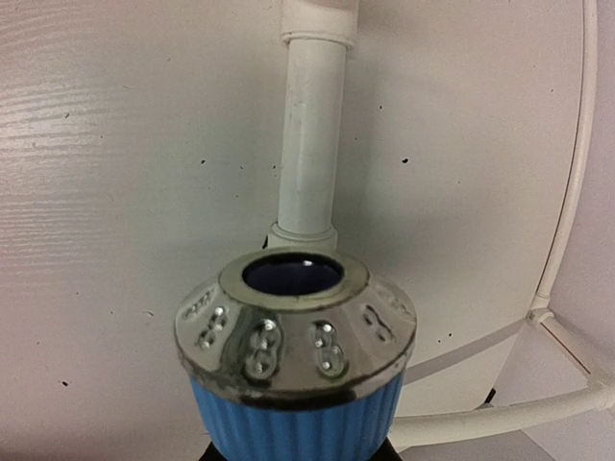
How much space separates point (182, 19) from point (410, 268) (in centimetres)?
21.1

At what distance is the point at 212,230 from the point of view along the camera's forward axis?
0.523ft

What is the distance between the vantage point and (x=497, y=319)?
1.108ft

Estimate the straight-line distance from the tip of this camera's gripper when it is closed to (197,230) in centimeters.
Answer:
9.6

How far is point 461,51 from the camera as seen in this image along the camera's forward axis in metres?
0.186

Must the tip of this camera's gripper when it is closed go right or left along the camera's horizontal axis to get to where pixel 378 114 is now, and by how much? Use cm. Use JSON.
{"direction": "right", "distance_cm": 4.2}

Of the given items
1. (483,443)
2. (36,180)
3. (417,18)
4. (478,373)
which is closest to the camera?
(36,180)

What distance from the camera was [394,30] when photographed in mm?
161

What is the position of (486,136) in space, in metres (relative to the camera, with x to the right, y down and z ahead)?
(0.145, -0.074, 0.222)

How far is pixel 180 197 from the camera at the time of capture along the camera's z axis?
147 millimetres

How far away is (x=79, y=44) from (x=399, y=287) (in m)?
0.229

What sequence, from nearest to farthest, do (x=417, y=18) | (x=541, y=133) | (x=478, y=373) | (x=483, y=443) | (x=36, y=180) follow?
(x=36, y=180) → (x=417, y=18) → (x=541, y=133) → (x=478, y=373) → (x=483, y=443)

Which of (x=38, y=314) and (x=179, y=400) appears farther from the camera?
(x=179, y=400)

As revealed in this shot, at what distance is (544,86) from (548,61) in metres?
0.028

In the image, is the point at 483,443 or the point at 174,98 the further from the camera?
the point at 483,443

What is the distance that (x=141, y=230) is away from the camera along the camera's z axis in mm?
144

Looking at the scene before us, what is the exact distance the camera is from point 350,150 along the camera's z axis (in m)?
0.176

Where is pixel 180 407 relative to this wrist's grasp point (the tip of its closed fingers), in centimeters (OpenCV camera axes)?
(-8.2, 6.5, 9.5)

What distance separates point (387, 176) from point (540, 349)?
41.5cm

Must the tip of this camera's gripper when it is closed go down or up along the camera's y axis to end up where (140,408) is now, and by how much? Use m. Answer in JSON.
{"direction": "down", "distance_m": 0.063}

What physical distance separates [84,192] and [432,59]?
209 millimetres

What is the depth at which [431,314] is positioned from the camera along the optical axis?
26.5cm

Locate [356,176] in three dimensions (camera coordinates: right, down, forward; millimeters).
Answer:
(32, -31, 184)

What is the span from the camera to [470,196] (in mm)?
235

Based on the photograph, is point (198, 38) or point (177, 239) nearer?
point (198, 38)

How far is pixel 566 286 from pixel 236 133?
485 millimetres

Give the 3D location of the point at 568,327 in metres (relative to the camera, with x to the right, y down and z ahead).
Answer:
(0.392, 0.141, 0.360)
